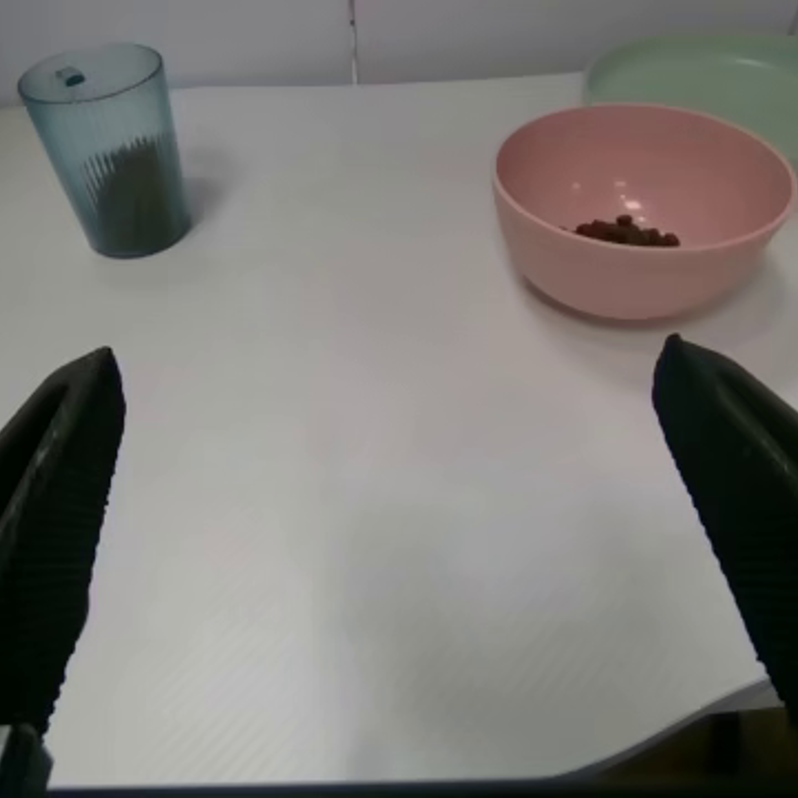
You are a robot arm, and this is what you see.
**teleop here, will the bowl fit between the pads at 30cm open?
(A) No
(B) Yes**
B

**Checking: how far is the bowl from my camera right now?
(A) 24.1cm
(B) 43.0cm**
B

